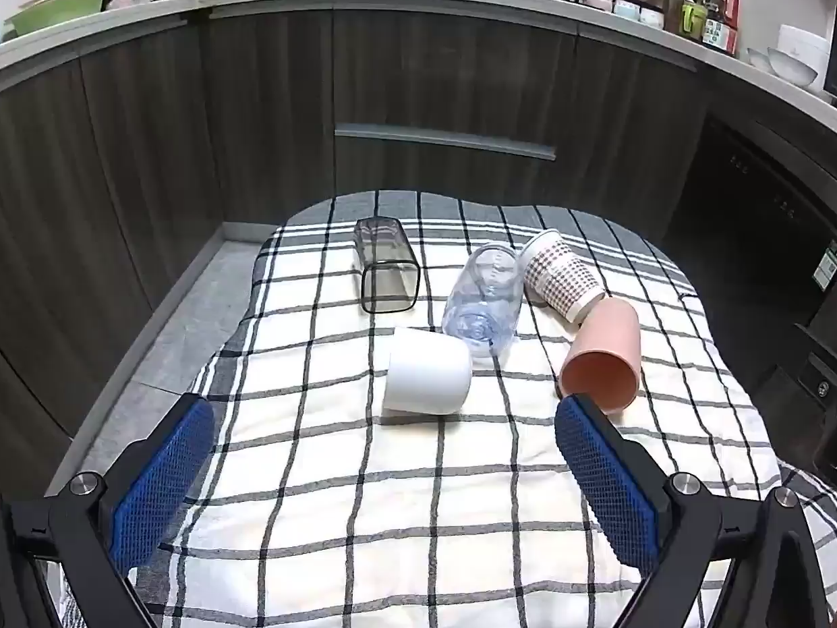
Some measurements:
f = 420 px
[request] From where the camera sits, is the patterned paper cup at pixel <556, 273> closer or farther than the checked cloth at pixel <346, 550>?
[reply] farther
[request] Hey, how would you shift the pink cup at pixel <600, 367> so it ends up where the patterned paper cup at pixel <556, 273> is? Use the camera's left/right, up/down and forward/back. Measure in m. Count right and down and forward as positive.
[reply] -0.013, -0.086, +0.082
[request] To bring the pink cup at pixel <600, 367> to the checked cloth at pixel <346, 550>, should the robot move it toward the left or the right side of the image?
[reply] left
